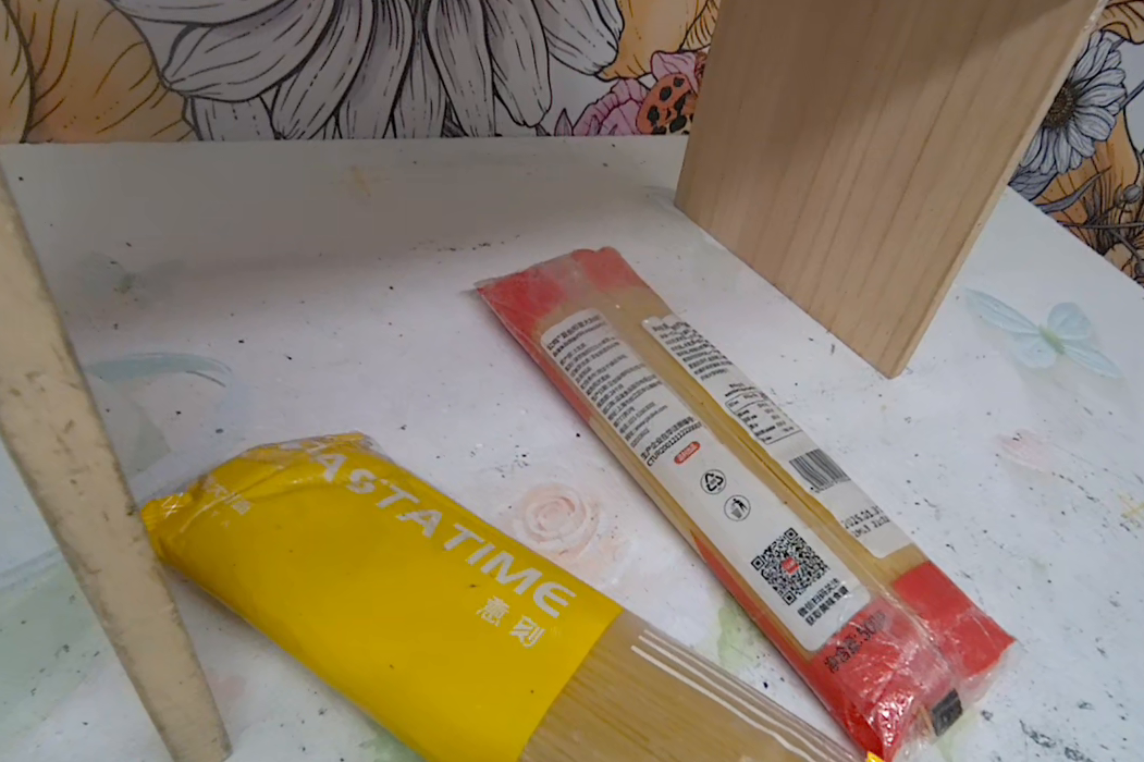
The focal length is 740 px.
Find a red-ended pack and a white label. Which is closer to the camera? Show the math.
Red-ended pack: at (871, 621), depth ≈ 28.3 cm
White label: at (725, 498), depth ≈ 31.2 cm
Depths: 28.3 < 31.2
Closer to the camera: red-ended pack
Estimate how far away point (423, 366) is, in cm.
35.9
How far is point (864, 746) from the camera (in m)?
0.270
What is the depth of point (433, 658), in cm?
23.0
